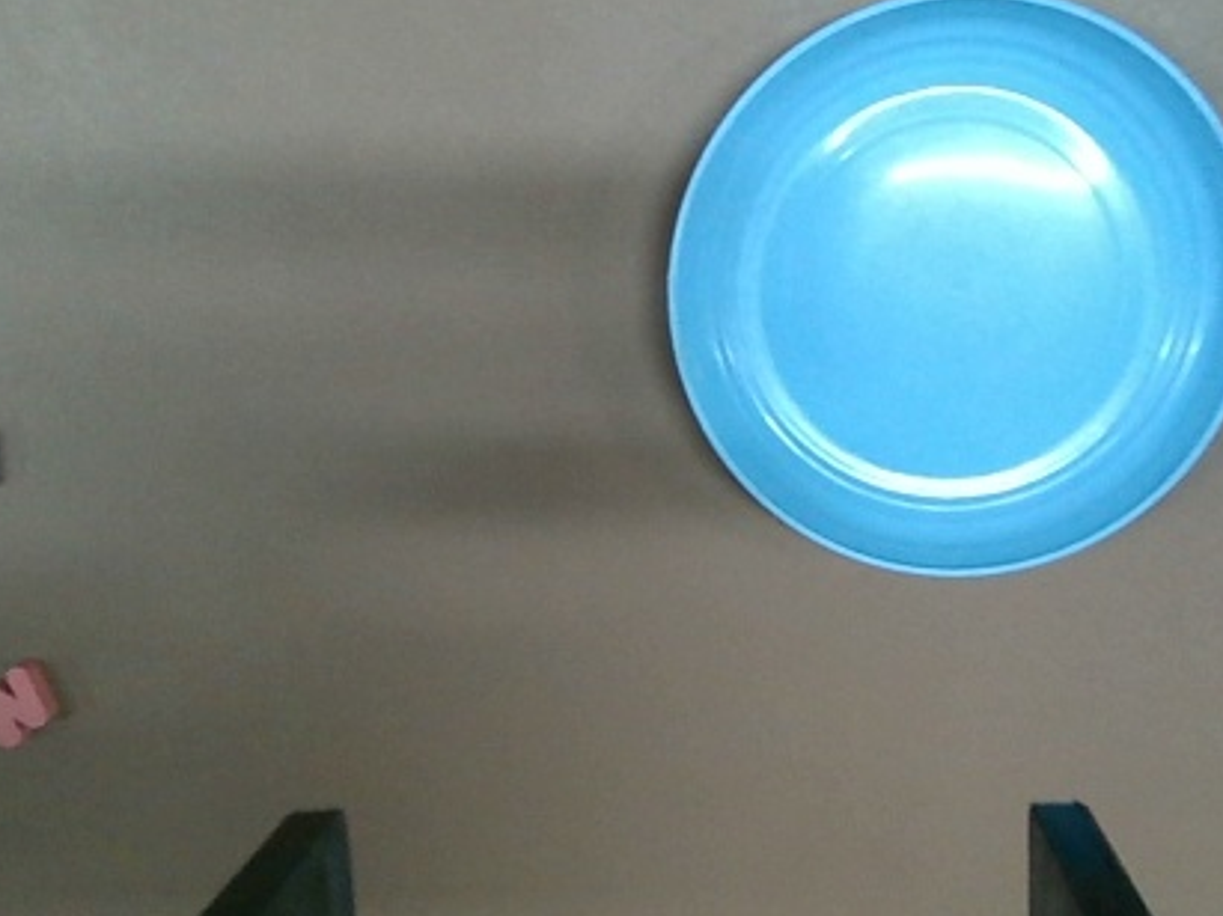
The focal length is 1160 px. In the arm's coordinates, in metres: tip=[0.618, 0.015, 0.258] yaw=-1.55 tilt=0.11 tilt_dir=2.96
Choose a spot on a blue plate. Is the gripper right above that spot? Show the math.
Blue plate: pixel (968, 281)
Where the gripper would land: (745, 419)
Offset right in the image ~ 0.078 m
Offset up in the image ~ 0.046 m
Image right, in the arm's axes = (cos(yaw), sin(yaw)) = (cos(-1.55), sin(-1.55)) = (0.021, -1.000)
Image up, in the arm's axes = (-sin(yaw), cos(yaw)) = (1.000, 0.021)
Move = offset right * image right + offset up * image up = 0.078 * (0.021, -1.000) + 0.046 * (1.000, 0.021) = (0.048, -0.077) m
Target = tip + move = (0.618, 0.015) + (0.048, -0.077) = (0.666, -0.062) m
Distance to move = sqrt(0.048**2 + (-0.077)**2) = 0.091 m
Lined up (within 0.02 m)? 0.091 >= 0.02, so no
